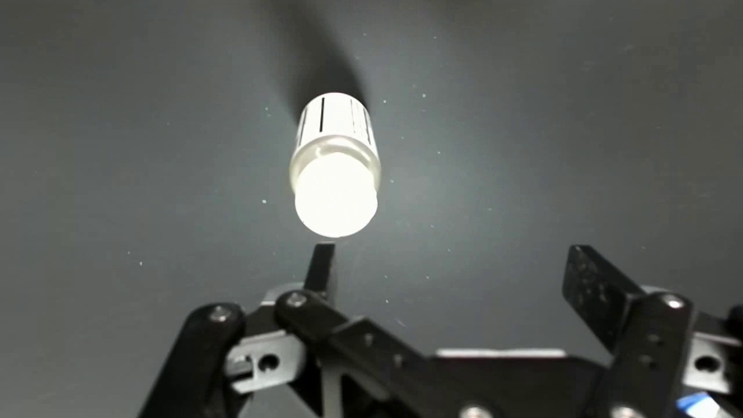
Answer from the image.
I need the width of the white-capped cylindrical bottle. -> Approx. 4.7 cm
